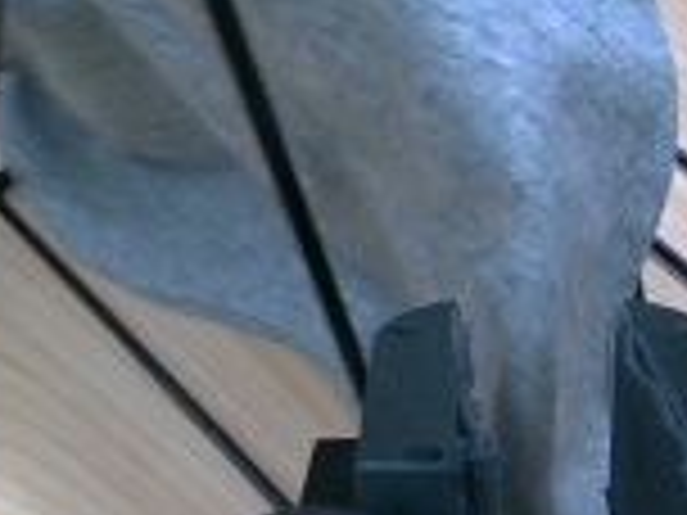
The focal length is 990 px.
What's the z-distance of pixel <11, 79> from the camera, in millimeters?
276
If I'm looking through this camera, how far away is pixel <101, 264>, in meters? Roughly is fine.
0.26
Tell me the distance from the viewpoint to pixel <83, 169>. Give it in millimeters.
270
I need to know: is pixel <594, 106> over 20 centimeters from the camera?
Nope
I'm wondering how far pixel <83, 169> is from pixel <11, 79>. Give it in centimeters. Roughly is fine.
3
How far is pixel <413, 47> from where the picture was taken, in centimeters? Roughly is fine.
14
